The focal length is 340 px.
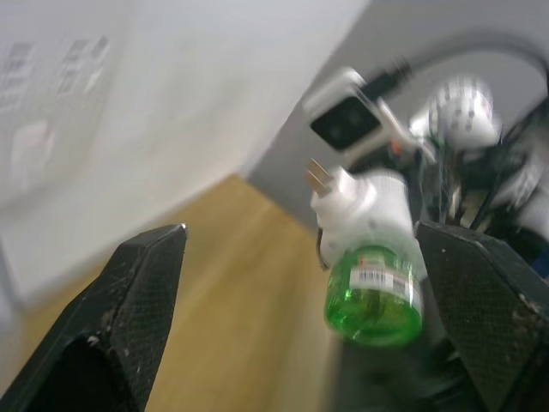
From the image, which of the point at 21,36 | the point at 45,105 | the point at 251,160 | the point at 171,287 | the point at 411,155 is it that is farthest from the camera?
the point at 251,160

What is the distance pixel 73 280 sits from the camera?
32.9cm

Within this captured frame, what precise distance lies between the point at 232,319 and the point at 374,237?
0.932 feet

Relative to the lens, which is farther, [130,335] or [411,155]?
[411,155]

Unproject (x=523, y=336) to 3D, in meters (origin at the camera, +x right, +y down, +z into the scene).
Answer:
(0.045, 0.024, 0.060)

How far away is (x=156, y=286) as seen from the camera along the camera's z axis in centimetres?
7.7

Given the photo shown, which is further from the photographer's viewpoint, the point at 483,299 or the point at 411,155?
the point at 411,155

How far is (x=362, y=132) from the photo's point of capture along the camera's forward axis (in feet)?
0.801

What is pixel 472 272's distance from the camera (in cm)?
7.6

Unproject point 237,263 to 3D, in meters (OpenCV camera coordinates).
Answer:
(-0.052, 0.084, 0.490)

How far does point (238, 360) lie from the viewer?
367mm

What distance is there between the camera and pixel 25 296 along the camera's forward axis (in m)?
0.294

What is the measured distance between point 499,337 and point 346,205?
0.380 feet

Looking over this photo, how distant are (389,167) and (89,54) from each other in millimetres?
199

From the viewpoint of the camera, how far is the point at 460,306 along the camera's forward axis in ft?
0.261

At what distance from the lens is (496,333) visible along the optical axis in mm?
67

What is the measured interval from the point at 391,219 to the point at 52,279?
31.2 cm
